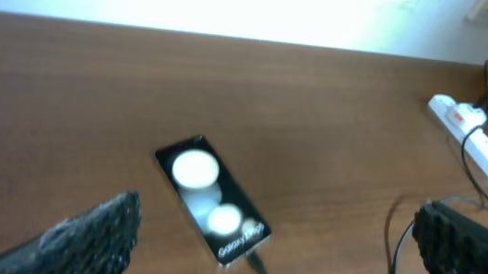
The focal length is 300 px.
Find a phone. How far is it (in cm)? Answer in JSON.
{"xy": [232, 227], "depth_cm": 33.6}
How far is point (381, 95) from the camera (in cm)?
65.1
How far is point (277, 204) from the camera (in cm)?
38.2
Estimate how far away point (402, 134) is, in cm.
57.3
